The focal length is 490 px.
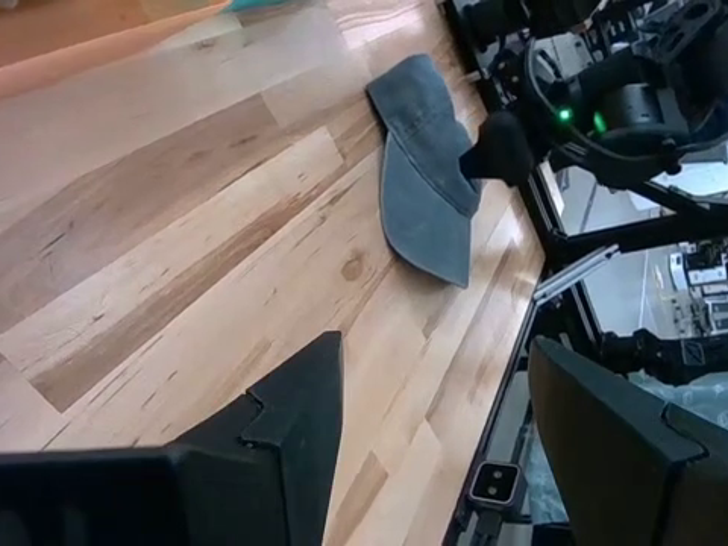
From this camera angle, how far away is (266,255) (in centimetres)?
35.5

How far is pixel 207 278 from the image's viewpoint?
0.316m

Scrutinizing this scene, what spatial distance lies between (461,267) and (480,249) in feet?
0.364

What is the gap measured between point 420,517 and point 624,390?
0.407 meters

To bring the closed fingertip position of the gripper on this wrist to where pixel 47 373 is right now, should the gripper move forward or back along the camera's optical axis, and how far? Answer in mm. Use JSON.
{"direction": "forward", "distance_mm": 135}

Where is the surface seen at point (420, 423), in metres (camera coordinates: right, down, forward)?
(0.054, 0.142, 0.458)

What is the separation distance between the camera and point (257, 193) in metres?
0.359

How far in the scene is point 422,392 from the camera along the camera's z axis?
0.470 m

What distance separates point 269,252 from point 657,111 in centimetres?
32.5

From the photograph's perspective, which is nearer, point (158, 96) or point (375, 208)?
point (158, 96)

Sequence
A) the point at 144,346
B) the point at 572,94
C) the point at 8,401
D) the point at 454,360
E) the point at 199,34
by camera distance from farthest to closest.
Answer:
the point at 454,360
the point at 572,94
the point at 199,34
the point at 144,346
the point at 8,401

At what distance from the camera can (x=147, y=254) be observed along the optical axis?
29.0 centimetres

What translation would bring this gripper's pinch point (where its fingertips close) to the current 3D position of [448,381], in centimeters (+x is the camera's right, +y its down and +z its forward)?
(6.8, 9.3, 39.9)

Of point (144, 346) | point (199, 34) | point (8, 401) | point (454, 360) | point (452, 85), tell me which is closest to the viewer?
point (8, 401)

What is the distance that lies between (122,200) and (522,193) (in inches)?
25.01

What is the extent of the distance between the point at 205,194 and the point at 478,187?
0.300 m

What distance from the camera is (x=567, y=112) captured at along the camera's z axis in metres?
0.425

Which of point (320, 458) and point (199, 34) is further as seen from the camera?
point (199, 34)

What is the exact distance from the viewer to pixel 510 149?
43.0 cm

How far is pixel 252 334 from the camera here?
0.333 m

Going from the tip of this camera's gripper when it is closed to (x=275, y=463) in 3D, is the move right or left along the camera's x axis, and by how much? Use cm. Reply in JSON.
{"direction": "left", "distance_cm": 3.1}

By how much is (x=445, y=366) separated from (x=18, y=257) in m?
0.374

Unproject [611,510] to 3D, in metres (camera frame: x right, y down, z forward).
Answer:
(0.038, 0.036, 0.071)

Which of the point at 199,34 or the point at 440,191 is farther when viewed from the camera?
the point at 440,191

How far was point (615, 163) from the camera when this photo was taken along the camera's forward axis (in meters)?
0.390

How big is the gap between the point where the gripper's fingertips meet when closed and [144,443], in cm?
22.2

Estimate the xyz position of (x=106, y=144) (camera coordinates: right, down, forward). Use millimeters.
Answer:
(-141, -71, 284)
